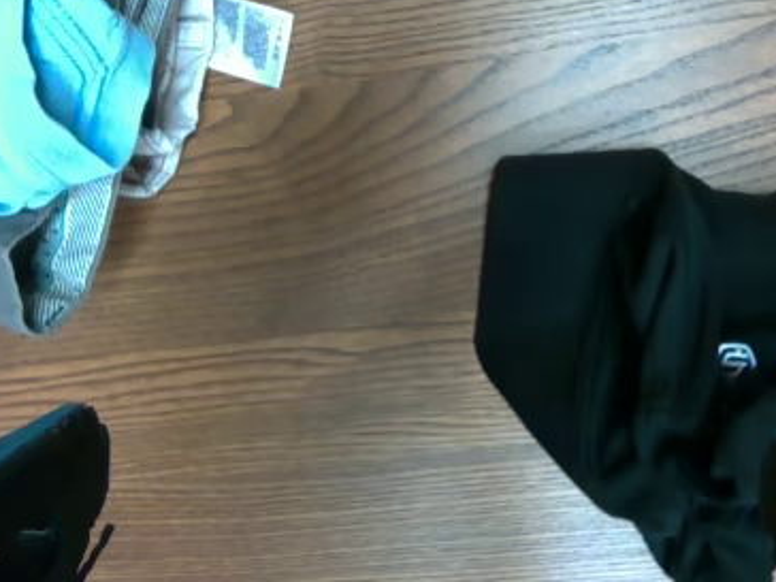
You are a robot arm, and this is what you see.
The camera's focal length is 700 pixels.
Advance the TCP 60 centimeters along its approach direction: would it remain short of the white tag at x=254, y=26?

no

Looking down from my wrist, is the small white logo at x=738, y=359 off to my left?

no

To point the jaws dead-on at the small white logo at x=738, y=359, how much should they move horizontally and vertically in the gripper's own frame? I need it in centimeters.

right 11.7 and down 10.3

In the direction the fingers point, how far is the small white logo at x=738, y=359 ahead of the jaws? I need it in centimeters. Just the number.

14.4

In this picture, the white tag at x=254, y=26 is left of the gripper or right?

left

